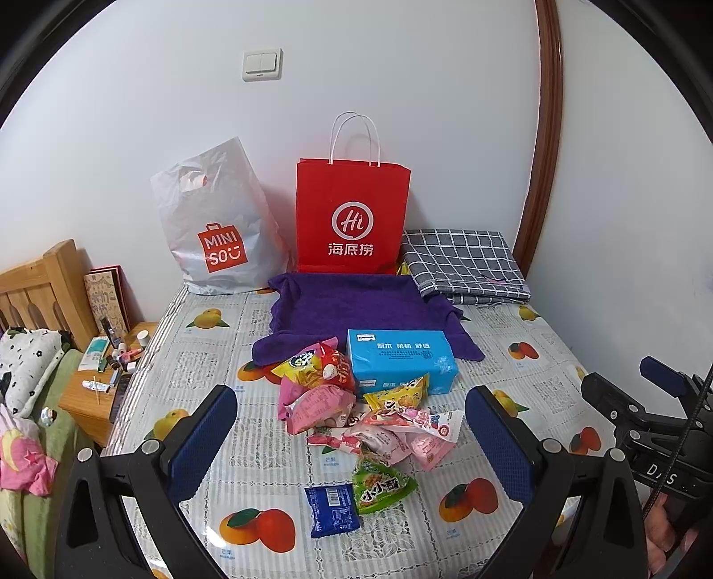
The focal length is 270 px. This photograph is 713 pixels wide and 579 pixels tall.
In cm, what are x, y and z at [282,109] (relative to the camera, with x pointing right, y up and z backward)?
(-15.6, 45.4, -48.7)

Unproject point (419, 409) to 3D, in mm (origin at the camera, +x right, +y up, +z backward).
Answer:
(97, -144, -368)

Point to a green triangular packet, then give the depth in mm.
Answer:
(381,485), 245 mm

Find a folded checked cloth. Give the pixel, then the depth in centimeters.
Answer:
(464, 263), 65.5 centimeters

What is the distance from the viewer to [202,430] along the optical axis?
76mm

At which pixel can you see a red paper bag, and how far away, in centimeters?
(354, 218), 53.5 centimeters

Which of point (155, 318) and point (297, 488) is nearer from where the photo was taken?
point (297, 488)

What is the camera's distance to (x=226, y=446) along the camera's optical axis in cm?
28.7

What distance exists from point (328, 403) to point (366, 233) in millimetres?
379

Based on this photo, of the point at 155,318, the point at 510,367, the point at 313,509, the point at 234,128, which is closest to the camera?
the point at 313,509

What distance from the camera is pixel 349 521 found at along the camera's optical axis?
0.223m

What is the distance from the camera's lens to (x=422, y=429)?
286 millimetres

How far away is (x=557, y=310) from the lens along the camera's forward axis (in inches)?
25.95

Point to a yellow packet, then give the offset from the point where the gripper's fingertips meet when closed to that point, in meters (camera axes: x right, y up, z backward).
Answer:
(398, 396), offset (0.060, -0.077, -0.205)

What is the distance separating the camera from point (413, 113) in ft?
1.741

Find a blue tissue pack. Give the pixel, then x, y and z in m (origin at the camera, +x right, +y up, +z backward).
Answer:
(401, 360), at (0.069, -0.070, -0.366)

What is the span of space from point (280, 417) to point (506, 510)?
0.324 meters

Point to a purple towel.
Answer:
[356,308]

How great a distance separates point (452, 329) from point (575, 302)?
463mm

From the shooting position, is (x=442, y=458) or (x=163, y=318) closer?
(x=442, y=458)

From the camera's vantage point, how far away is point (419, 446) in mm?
297

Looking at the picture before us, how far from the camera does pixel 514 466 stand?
0.213 ft

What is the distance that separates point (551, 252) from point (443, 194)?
1.283 feet
